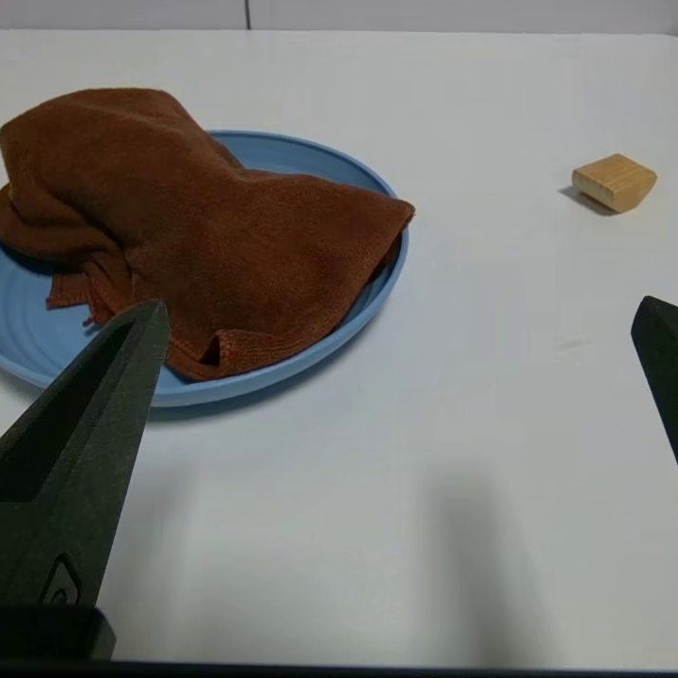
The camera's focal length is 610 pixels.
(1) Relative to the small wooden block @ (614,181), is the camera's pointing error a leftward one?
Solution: Yes.
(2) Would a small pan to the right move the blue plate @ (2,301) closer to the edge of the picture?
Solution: Yes.
